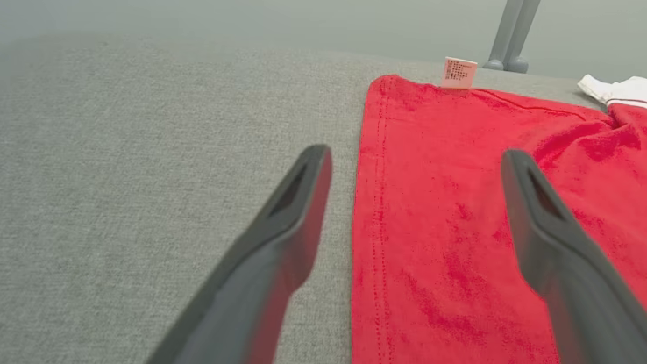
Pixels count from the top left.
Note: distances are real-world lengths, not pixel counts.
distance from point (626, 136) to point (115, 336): 344 mm
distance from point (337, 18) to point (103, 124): 448 mm
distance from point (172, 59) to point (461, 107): 236 mm
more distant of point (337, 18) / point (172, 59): Point (337, 18)
